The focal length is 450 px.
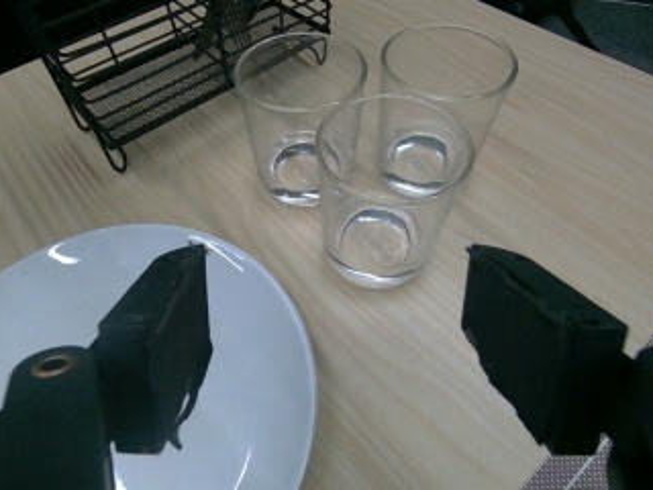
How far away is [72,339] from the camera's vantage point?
23.5cm

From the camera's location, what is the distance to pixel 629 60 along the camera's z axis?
4.850 feet

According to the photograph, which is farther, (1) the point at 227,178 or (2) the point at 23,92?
(2) the point at 23,92

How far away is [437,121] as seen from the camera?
23.2cm

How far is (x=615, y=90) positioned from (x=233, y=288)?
0.345 metres

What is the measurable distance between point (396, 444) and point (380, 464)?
0.040ft

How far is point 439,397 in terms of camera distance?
8.94 inches

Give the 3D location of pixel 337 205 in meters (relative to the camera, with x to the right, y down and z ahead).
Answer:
(0.005, -0.019, 0.210)

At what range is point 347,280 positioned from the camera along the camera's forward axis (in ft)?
0.870

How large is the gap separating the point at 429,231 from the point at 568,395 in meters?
0.150

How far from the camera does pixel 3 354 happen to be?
0.224 metres

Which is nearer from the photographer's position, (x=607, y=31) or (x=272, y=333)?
(x=272, y=333)

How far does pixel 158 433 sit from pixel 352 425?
0.539 feet

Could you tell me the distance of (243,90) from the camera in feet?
0.768

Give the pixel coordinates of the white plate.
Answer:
(70, 337)

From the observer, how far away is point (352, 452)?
211 millimetres

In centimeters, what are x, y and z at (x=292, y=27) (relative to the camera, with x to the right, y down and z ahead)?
(-3.1, -19.6, 39.6)

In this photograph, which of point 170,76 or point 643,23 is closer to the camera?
point 170,76
